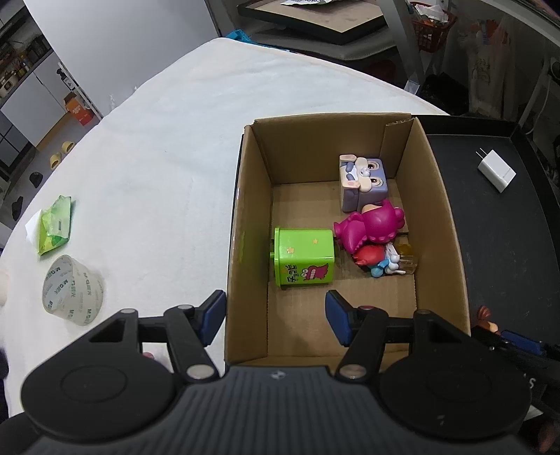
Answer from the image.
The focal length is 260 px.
* **depth difference (the green packet near (56, 224) farther than the surface at (350, 290)):** 118 millimetres
* **distance camera to the green cube toy near (305, 257):** 205 millimetres
* **viewer distance to the tape roll near (72, 291):** 235 millimetres
* **the purple cube toy near (364, 182) camera depth:** 226 millimetres
* **the box near (445, 224) distance from lens:** 156 millimetres
* **lens-to-surface at (244, 185) distance:** 197 millimetres
* **estimated 3D distance, the surface at (85, 326) to the tape roll near (72, 291):** 70 millimetres
* **estimated depth of the surface at (339, 270):** 233 millimetres
